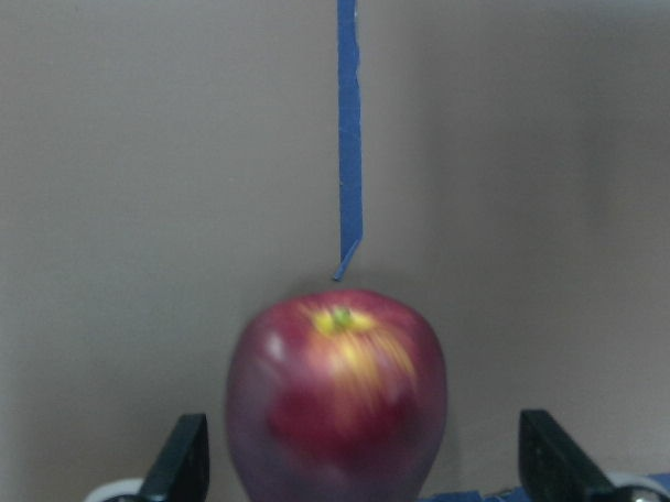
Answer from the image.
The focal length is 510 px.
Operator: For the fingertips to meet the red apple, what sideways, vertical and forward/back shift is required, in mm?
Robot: 6 left, 1 up, 23 forward
